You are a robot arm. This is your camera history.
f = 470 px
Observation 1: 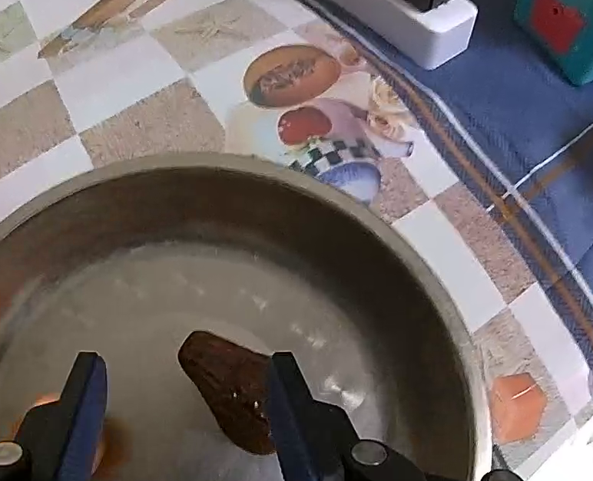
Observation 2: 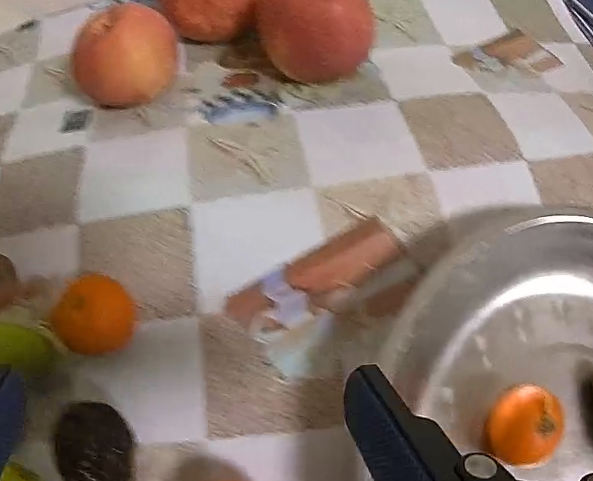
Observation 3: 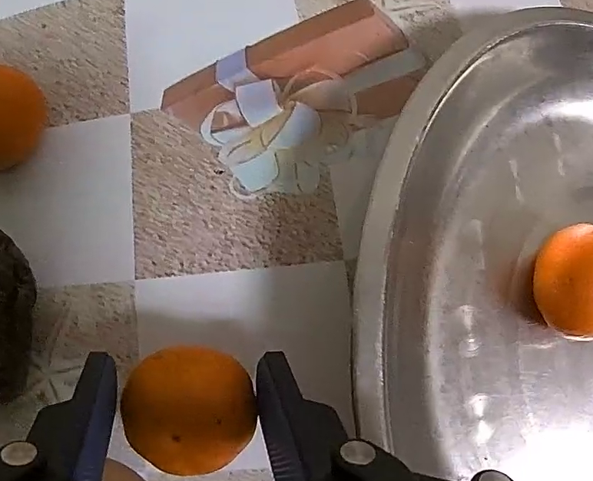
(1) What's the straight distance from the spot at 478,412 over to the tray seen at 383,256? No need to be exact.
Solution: 7 cm
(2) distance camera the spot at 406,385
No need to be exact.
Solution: 12 cm
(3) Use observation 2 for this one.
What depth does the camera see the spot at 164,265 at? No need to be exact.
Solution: 23 cm
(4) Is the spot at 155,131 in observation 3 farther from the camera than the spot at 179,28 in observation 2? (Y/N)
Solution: N
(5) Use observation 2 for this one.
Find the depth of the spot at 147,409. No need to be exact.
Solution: 20 cm
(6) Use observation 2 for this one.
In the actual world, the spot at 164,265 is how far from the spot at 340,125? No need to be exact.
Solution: 13 cm
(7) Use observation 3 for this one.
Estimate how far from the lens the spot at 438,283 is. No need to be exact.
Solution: 14 cm
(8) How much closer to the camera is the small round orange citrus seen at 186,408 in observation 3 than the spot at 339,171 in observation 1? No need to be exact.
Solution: 11 cm
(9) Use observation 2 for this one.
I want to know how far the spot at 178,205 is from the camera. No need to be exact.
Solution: 25 cm
